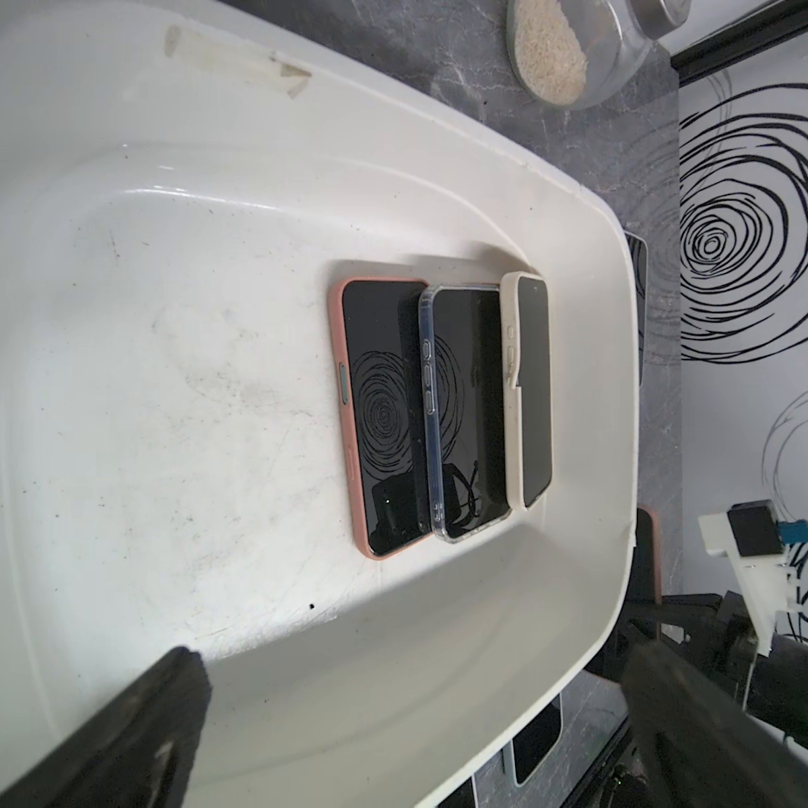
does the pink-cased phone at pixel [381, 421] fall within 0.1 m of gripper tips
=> nope
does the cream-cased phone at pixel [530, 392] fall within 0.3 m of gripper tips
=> yep
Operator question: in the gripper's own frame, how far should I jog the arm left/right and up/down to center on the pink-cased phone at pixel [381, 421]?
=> left: 0.018 m, down: 0.033 m
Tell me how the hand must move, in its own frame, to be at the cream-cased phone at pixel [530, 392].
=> right: 0.080 m, down: 0.043 m, forward: 0.219 m
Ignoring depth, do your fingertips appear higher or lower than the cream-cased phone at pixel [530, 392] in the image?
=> lower
